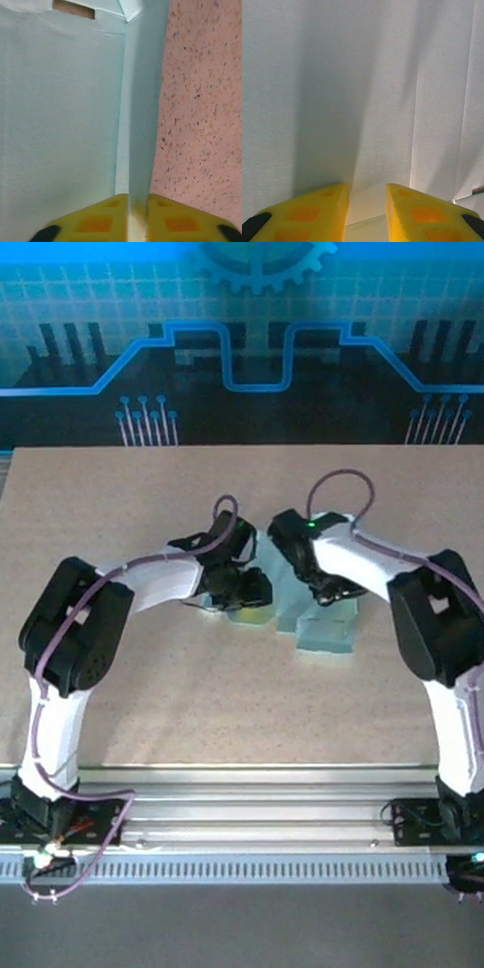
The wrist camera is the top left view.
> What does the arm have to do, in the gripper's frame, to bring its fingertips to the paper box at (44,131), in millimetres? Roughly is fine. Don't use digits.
left by forty-six millimetres / up by twenty-five millimetres / forward by twenty-three millimetres
